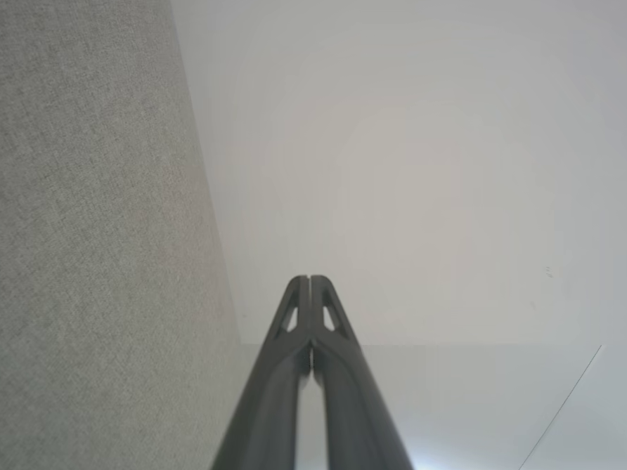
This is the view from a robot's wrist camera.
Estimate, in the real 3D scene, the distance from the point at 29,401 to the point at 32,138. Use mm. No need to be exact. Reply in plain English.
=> ~120 mm
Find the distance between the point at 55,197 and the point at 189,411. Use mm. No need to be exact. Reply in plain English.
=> 218 mm
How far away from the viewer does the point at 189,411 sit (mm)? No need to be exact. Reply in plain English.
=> Approximately 298 mm.
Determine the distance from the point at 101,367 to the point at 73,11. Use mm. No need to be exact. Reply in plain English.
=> The distance is about 197 mm.
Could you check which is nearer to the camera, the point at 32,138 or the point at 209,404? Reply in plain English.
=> The point at 32,138, I think.
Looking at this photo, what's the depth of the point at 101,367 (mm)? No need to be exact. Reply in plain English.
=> Its depth is about 194 mm.
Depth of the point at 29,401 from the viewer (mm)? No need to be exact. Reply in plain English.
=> About 150 mm.
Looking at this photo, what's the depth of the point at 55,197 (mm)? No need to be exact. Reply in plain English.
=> 165 mm, roughly.
